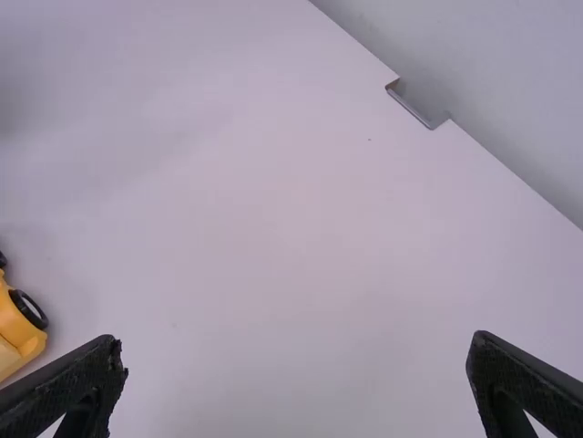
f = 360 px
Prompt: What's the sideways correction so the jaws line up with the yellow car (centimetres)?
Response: left by 14.4

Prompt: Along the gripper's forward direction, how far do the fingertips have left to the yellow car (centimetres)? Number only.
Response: 7.5

